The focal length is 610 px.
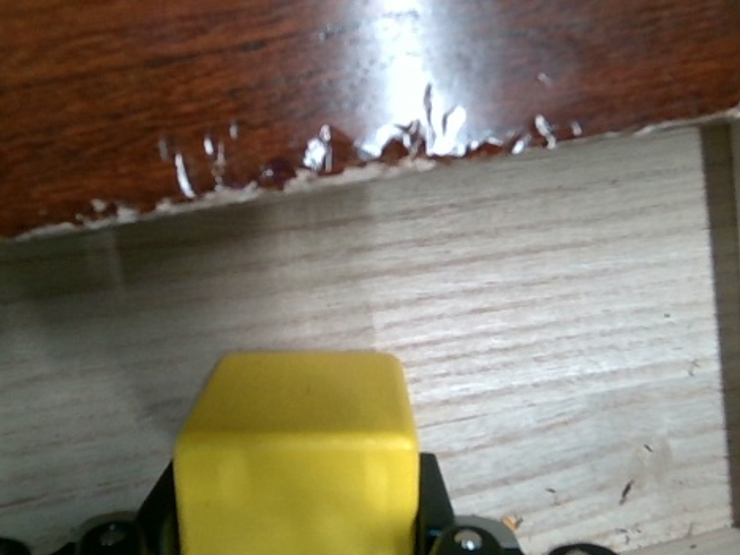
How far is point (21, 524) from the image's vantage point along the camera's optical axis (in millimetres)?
168

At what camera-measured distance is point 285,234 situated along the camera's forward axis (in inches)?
6.71

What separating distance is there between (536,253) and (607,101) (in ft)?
0.312

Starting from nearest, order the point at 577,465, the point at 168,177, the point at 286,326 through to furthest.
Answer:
1. the point at 168,177
2. the point at 286,326
3. the point at 577,465

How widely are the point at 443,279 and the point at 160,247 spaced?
80 mm

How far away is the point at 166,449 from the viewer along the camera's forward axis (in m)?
0.172

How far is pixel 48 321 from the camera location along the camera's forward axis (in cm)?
16.3

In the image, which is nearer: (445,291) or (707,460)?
(445,291)

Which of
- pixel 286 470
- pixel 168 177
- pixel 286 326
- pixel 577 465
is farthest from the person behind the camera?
pixel 577 465

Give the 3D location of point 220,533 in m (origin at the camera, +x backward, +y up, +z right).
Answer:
(-0.124, -0.052, -0.030)

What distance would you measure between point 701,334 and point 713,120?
11.9cm

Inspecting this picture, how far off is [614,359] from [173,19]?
16.2cm

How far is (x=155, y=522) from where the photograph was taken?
4.92 inches

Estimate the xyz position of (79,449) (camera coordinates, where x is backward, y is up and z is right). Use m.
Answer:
(-0.168, -0.048, -0.081)

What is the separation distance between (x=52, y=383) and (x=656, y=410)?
18.1 cm

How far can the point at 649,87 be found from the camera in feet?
0.302

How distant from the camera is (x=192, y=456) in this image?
0.395ft

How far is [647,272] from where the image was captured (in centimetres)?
19.0

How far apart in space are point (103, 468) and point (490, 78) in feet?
0.486

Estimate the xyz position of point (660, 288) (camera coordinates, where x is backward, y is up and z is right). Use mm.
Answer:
(-191, -3, 90)

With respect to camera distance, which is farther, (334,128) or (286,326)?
(286,326)

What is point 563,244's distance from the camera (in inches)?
7.26

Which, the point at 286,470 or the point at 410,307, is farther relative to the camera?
the point at 410,307
